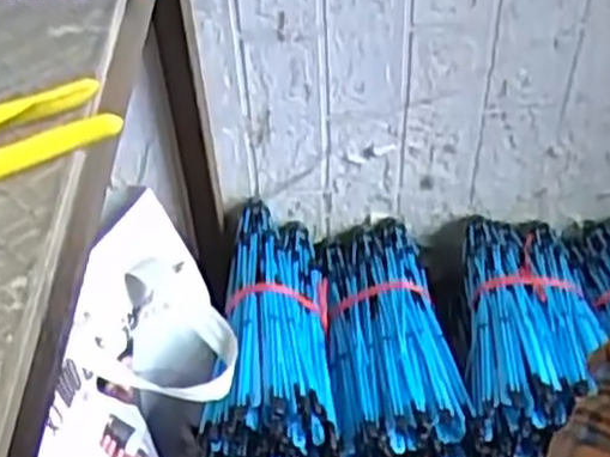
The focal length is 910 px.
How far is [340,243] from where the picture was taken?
3.287 ft

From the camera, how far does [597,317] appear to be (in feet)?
2.74

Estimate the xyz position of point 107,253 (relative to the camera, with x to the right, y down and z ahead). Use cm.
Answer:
(-16.5, 2.1, 76.7)

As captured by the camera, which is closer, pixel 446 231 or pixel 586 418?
pixel 586 418

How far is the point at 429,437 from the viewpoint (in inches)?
30.23

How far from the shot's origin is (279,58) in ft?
2.83

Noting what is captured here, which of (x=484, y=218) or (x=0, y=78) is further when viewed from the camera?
(x=484, y=218)

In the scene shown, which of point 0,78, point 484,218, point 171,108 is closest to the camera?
point 0,78

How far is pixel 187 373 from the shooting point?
879mm

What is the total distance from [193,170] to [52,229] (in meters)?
0.54

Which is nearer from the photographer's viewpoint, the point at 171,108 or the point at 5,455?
the point at 5,455

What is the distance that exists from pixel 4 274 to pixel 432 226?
0.66m

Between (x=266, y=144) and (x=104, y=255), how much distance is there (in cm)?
24.0

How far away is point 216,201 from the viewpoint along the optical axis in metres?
0.98

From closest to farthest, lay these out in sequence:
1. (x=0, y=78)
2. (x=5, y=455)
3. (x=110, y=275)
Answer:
(x=5, y=455)
(x=0, y=78)
(x=110, y=275)

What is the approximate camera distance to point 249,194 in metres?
0.98

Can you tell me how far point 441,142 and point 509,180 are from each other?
0.09m

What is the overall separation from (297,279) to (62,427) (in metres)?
0.27

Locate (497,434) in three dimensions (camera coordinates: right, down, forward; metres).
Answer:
(0.164, 0.176, 0.764)

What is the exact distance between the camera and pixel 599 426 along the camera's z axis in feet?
1.09

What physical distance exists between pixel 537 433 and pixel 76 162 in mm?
487

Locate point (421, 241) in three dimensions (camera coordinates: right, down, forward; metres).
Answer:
(0.130, 0.014, 1.016)

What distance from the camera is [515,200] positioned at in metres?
0.97
